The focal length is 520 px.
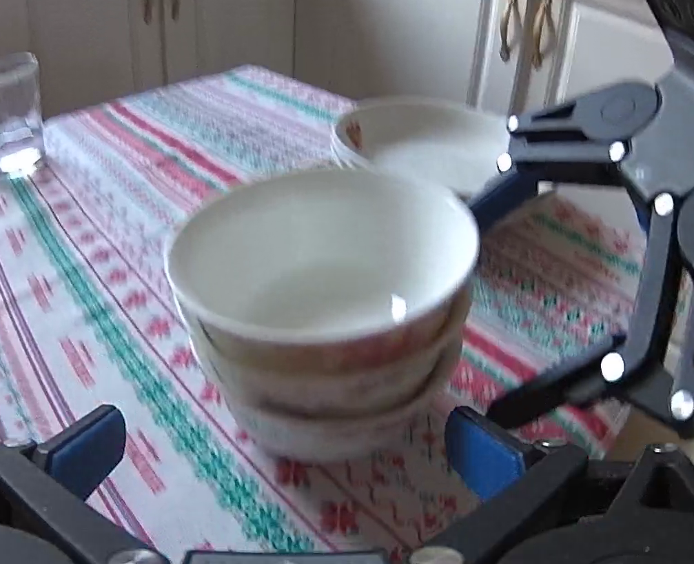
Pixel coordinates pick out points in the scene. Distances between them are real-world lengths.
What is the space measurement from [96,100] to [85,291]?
0.865 meters

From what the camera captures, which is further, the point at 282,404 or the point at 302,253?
the point at 302,253

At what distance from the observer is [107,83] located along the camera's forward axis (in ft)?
3.123

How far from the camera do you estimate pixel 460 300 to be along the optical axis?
16.1cm

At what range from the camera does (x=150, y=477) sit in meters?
0.194

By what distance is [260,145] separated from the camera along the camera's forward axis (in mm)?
458

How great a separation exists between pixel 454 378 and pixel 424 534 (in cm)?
8.7

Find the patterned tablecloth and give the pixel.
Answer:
(16, 275)

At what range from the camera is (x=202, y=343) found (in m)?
0.161

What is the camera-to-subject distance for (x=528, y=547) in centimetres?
5.8

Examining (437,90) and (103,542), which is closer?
(103,542)

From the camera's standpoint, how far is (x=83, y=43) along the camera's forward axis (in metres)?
0.865

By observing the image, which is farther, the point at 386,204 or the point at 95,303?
the point at 95,303

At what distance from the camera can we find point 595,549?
5.5 cm

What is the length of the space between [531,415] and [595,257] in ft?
0.777

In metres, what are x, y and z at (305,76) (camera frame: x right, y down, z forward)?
(-0.099, -0.536, 1.271)

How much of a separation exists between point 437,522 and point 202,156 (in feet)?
1.180

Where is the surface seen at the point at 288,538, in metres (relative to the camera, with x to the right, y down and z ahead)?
(-0.021, 0.099, 0.181)
